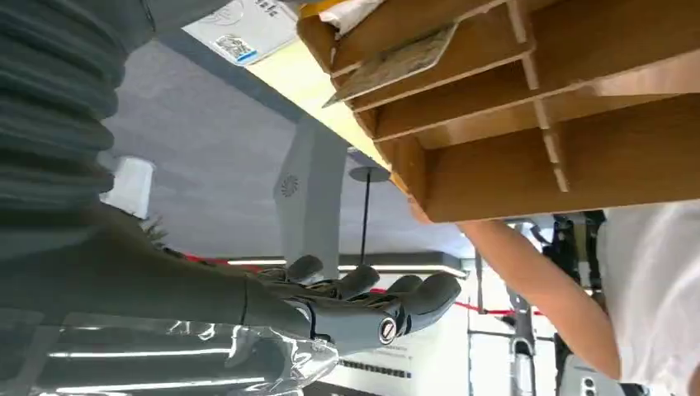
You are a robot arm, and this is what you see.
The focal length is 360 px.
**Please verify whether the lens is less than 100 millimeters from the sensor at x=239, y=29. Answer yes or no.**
No

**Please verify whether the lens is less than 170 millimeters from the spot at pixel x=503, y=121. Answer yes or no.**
No

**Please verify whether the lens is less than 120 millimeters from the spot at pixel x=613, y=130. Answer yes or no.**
No

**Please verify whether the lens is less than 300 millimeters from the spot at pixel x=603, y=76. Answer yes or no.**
Yes

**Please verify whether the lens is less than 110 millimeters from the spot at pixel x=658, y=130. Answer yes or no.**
No

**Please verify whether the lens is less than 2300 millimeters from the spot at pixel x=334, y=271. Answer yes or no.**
Yes

